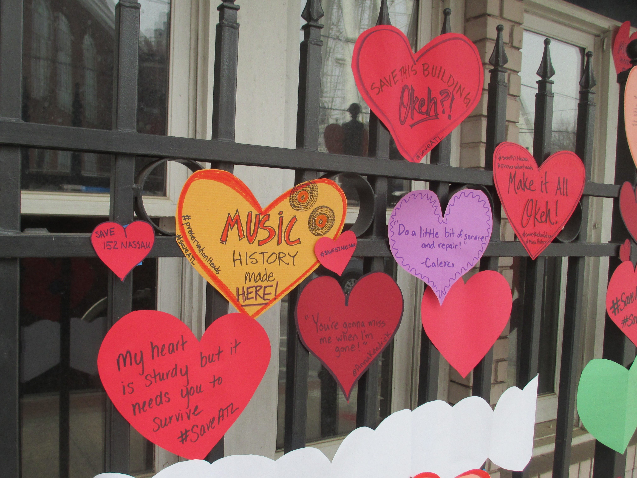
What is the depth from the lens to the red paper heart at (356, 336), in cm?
88.2
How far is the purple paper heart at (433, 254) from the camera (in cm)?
95.8
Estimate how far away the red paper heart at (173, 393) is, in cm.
74.6
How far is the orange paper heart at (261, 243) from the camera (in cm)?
77.8
